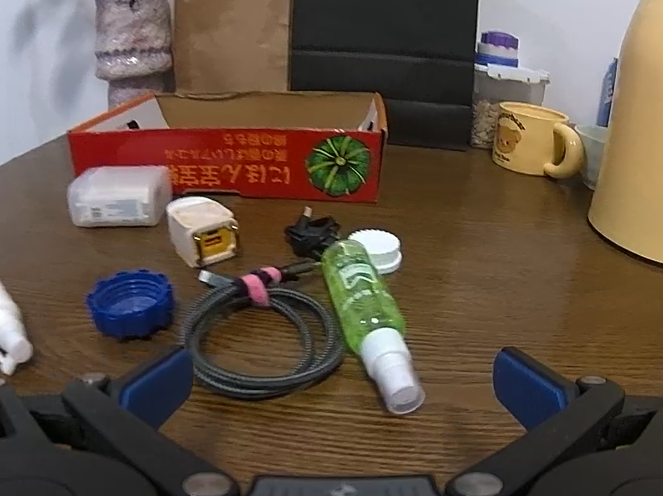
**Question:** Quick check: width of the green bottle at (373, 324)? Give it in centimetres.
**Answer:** 3

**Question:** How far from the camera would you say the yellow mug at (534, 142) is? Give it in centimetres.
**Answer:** 53

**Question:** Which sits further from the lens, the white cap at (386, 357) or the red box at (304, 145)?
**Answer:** red box

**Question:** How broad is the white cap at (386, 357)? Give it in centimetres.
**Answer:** 2

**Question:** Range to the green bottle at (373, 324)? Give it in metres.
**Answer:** 0.23

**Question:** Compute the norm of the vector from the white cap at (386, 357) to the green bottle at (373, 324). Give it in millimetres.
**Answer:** 23

